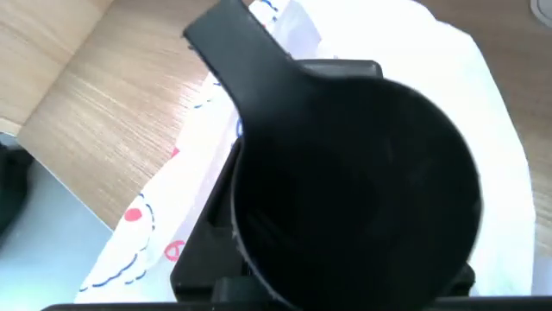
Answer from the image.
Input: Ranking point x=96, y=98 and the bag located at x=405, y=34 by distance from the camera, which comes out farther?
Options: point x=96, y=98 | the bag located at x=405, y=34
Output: point x=96, y=98
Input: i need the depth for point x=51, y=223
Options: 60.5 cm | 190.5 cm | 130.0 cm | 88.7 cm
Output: 130.0 cm
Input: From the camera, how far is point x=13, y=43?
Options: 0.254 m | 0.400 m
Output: 0.400 m
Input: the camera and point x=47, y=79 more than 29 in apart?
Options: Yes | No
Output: No
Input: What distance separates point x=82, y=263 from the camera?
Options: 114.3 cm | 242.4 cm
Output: 114.3 cm
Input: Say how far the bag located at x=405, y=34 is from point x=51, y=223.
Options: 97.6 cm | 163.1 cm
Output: 163.1 cm
